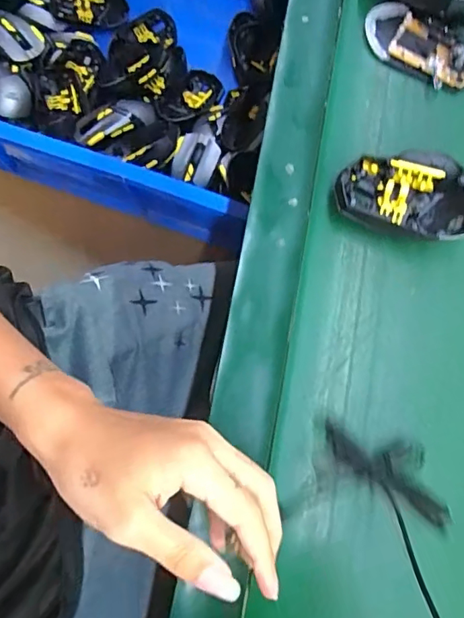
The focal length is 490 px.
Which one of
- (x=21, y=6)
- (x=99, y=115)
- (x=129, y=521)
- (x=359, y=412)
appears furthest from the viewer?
(x=21, y=6)

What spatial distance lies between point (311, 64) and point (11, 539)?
447 millimetres

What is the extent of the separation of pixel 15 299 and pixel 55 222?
1.871 feet

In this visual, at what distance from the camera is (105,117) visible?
68.4 centimetres

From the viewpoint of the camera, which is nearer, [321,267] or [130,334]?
[321,267]

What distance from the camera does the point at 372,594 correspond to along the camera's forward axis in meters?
0.61

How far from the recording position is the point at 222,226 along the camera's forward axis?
0.62 meters

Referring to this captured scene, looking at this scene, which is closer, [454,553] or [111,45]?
[454,553]

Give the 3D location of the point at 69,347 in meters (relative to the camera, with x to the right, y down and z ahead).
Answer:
(-0.137, 0.030, 0.446)

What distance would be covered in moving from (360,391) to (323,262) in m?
0.11

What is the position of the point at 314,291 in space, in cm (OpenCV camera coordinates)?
(7.0, -1.6, 40.3)

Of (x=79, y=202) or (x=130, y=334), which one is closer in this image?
(x=130, y=334)

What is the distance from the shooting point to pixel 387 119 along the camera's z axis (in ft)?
1.37

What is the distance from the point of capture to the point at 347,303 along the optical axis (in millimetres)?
399

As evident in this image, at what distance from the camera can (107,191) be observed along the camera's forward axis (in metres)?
0.72

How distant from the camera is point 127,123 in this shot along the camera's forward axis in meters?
0.69

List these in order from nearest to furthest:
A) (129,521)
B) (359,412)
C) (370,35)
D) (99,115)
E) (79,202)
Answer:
(129,521)
(359,412)
(370,35)
(99,115)
(79,202)

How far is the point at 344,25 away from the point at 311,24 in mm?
32

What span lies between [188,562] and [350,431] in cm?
16.1

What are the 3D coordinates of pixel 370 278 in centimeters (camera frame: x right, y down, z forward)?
(11.8, -2.7, 40.1)

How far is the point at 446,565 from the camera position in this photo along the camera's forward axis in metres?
0.59

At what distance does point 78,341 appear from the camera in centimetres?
45.0

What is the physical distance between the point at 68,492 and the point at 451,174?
0.34 m
